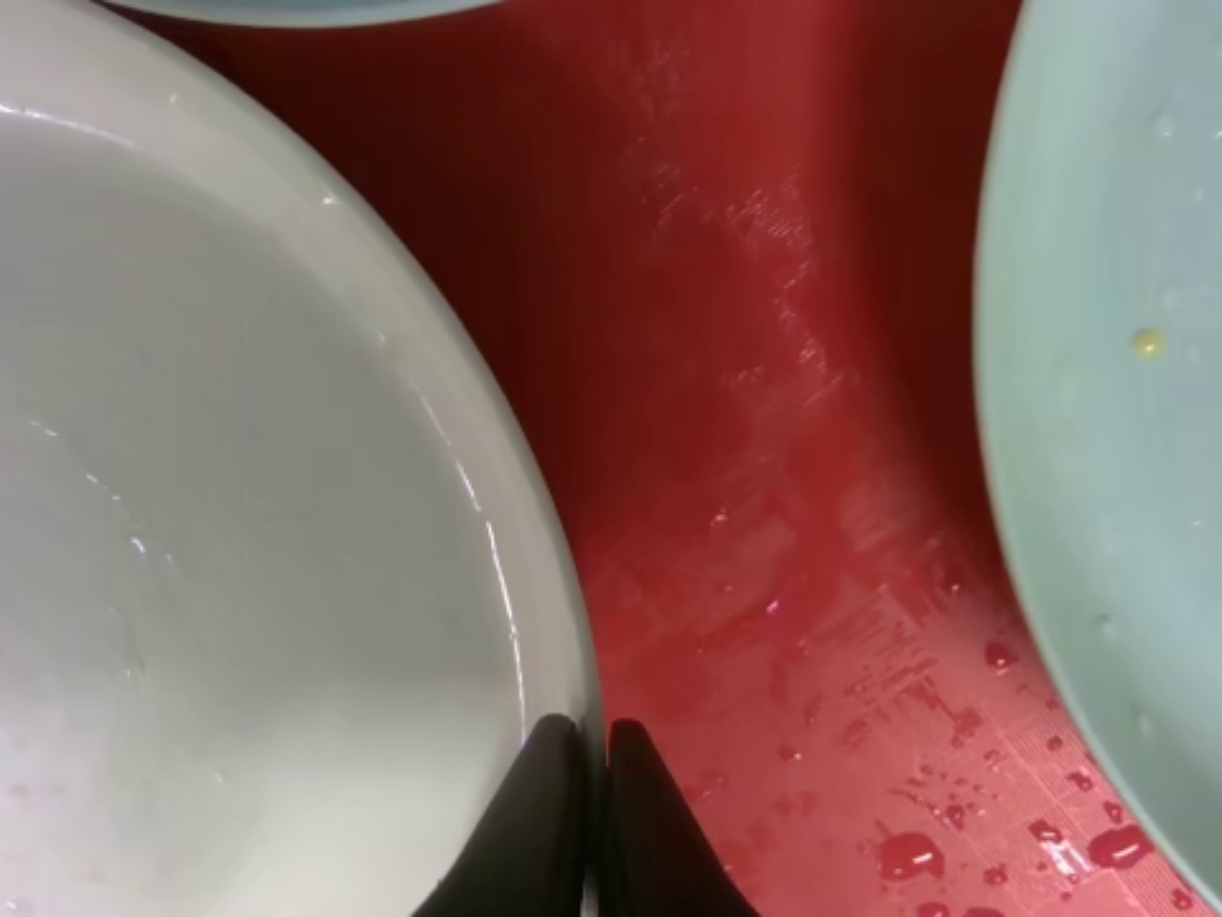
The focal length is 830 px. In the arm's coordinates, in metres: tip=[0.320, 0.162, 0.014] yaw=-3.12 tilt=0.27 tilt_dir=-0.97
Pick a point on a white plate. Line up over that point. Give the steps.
White plate: pixel (184, 622)
Where the gripper would land: (608, 681)
Gap right in the image ≈ -0.064 m
Gap up in the image ≈ 0.003 m
Image right, in the arm's axes = (cos(yaw), sin(yaw)) = (cos(-3.12), sin(-3.12)) = (-1.000, -0.022)
Image up, in the arm's axes = (-sin(yaw), cos(yaw)) = (0.022, -1.000)
Move = gap right · image right + gap up · image up = -0.064 · (-1.000, -0.022) + 0.003 · (0.022, -1.000) = (0.064, -0.002) m
Goal = tip + move = (0.320, 0.162) + (0.064, -0.002) = (0.384, 0.160) m
Distance to move = √(0.064² + (-0.002)²) = 0.064 m
Lined up before the move (within 0.02 m)? 0.064 ≥ 0.02, so no
